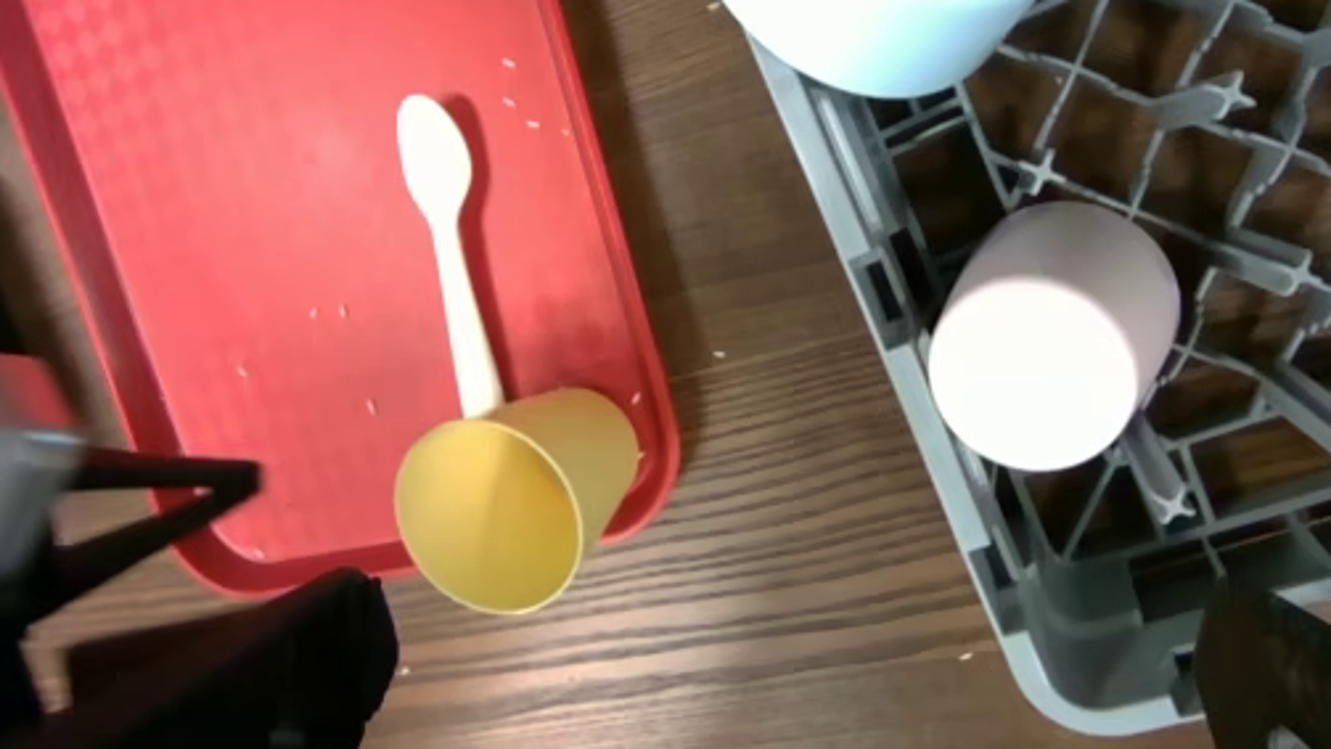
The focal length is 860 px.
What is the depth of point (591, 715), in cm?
42.2
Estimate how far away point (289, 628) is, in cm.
7.8
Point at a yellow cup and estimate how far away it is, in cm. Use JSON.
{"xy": [514, 477], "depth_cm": 37.6}
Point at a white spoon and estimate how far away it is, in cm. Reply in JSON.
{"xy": [432, 141], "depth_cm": 37.3}
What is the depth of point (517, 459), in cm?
37.7
